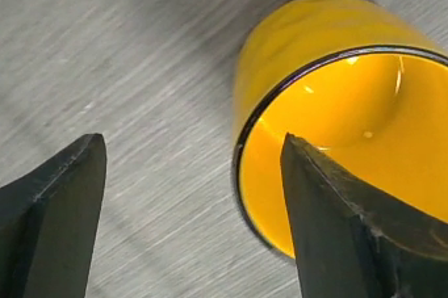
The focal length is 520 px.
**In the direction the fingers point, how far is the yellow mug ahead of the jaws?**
about 7.5cm

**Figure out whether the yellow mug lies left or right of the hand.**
right

